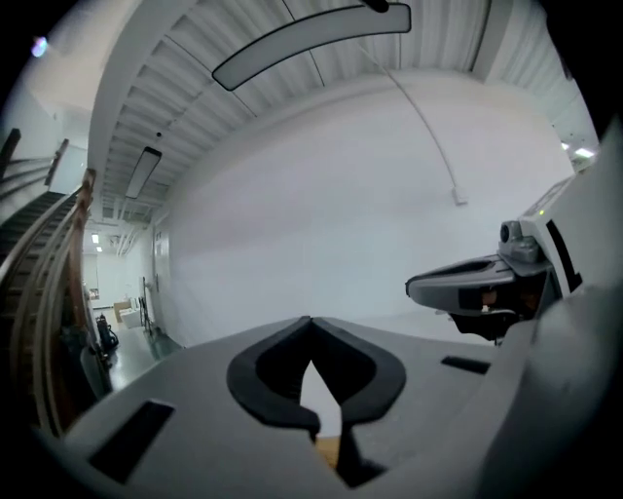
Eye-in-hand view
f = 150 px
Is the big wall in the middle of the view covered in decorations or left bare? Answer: The wall is left bare, apart from a thin conduit running down to a small box.
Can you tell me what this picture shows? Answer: A fisheye view from a gripper-mounted camera shows grey and black gripper parts in front of a big white wall, with a staircase and a corridor on the left and another grey device on the right.
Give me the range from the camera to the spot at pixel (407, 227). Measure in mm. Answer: 726
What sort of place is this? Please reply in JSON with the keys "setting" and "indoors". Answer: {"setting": "a large room with a high ribbed ceiling, a staircase and a corridor", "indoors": true}
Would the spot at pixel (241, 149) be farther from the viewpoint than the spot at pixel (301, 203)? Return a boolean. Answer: True
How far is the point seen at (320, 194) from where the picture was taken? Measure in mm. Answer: 925
